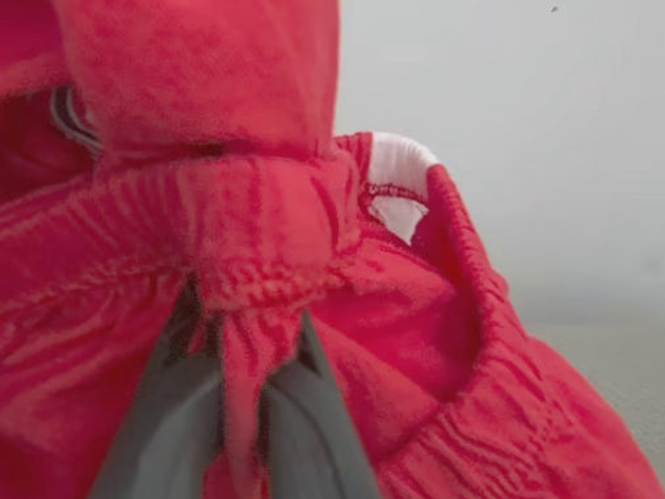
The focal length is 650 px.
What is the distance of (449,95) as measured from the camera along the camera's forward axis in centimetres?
58.2

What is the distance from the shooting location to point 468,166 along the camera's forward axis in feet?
2.06

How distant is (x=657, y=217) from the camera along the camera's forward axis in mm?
752

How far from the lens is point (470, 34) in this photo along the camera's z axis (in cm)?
55.6

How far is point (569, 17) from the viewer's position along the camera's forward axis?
57.7cm

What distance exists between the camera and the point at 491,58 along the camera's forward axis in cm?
57.5
